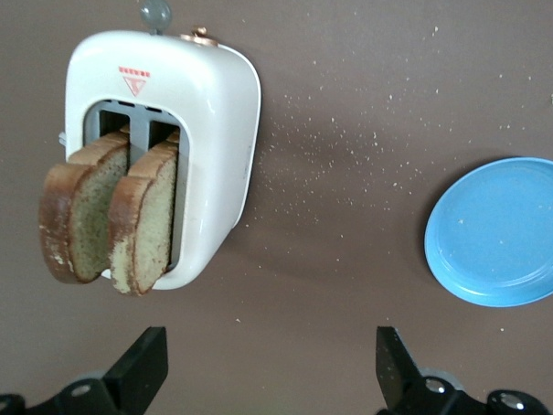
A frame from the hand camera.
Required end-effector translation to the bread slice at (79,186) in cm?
13.5 cm left, then 6.5 cm up, then 7.8 cm forward
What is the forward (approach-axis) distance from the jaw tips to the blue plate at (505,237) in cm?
27.8 cm
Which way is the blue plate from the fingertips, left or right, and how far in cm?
27.3 cm right
